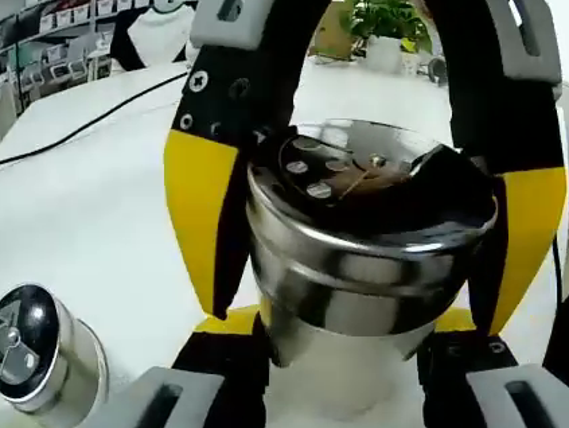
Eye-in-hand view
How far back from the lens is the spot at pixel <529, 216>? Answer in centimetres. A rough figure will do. About 5 cm.
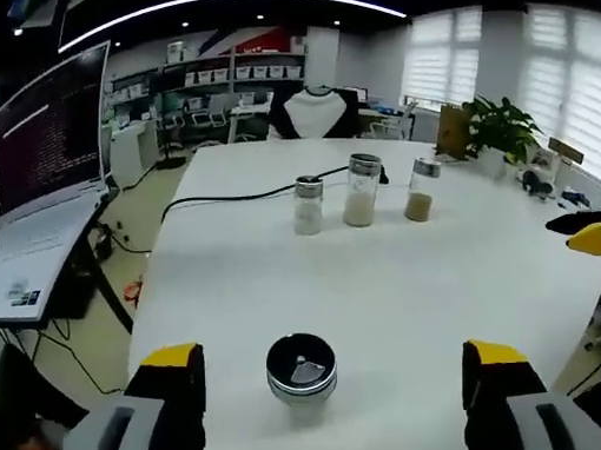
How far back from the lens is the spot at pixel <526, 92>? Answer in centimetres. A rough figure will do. About 144 cm.
